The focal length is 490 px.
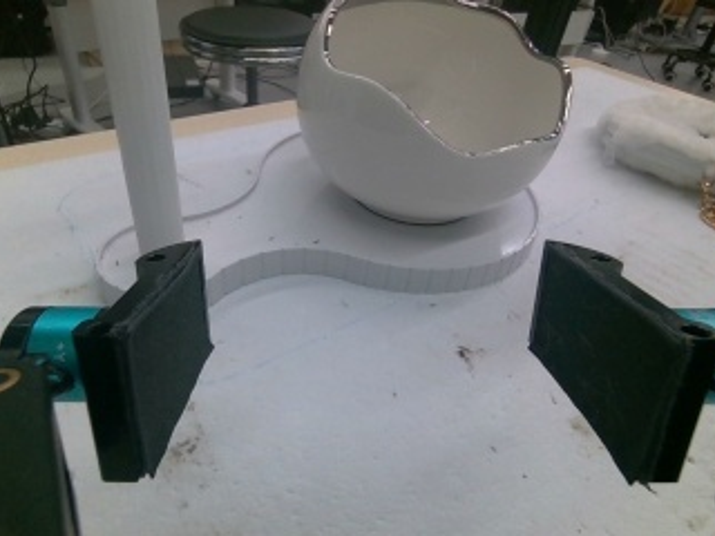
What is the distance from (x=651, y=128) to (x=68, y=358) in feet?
1.42

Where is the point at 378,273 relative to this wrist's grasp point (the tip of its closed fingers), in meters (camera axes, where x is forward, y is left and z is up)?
(0.123, -0.007, 0.005)

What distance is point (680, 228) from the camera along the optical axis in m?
0.33

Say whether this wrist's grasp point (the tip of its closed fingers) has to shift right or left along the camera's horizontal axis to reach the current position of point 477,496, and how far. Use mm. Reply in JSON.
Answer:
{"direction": "right", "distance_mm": 37}

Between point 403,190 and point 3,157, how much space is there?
0.26 m

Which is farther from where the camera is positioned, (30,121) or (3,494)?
(30,121)

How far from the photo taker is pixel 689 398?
0.07 meters

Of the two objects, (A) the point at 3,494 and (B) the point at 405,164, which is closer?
(A) the point at 3,494

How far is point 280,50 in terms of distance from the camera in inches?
39.84

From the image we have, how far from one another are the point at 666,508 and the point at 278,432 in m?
0.14

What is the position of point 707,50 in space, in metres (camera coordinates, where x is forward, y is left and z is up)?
(3.225, -2.233, 1.397)

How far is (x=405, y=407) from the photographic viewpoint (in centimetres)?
18.8

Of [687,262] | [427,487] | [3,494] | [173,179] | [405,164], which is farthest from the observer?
[687,262]

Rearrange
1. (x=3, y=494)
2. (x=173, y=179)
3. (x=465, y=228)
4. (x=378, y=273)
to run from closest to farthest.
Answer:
(x=3, y=494) < (x=173, y=179) < (x=378, y=273) < (x=465, y=228)

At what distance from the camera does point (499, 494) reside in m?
0.17

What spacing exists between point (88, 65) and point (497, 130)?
7.971 feet

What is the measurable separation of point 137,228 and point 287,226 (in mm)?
75

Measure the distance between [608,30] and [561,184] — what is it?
148.91 inches

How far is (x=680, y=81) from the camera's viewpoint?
301.3 cm

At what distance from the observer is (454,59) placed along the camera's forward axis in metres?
0.29

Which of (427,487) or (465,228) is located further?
(465,228)

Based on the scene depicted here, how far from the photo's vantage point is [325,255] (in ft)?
0.78

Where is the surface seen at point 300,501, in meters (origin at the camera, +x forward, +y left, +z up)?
(0.154, 0.018, -0.075)

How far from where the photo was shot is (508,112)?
281mm

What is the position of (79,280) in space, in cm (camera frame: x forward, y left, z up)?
(21.7, 12.9, -0.6)

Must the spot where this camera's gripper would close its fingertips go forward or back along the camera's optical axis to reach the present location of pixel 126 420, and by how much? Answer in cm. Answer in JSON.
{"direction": "back", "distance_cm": 4.4}

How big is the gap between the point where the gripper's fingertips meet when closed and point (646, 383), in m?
0.06
